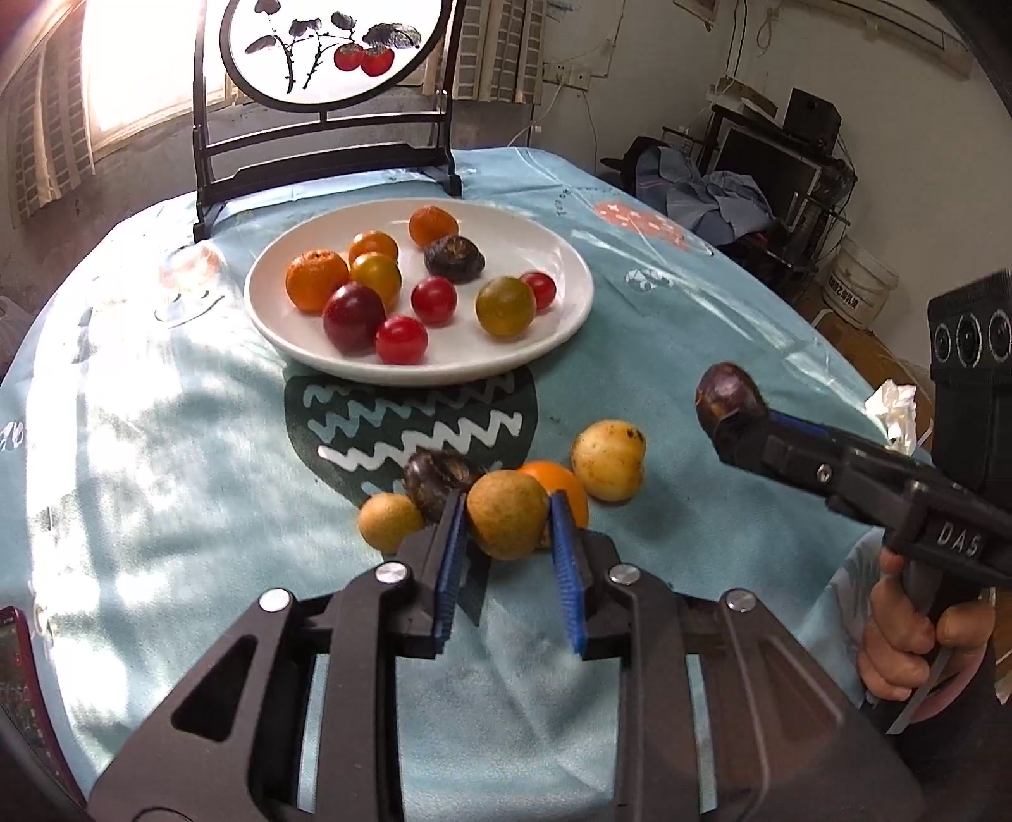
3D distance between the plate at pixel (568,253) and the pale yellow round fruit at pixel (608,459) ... 20 centimeters
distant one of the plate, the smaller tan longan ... the plate
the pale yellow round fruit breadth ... 4 centimeters
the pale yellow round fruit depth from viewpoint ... 17 centimeters
